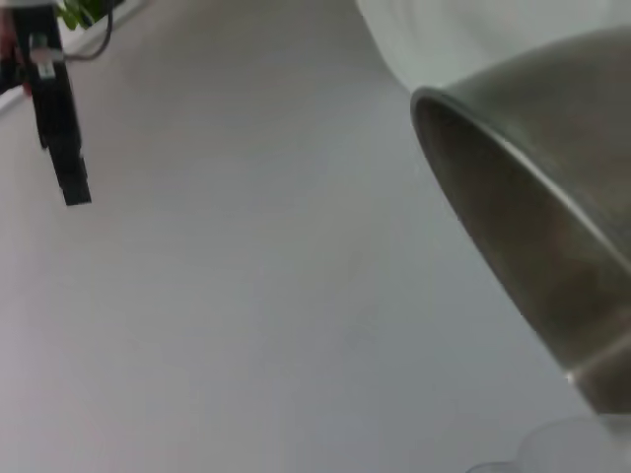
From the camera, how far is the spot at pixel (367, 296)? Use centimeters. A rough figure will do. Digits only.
55
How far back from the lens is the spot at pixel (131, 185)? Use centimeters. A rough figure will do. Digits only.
71
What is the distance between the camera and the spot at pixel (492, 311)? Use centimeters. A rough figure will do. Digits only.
50
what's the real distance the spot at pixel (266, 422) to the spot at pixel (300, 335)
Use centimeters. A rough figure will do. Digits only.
8
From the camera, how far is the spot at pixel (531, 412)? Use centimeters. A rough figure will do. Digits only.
46
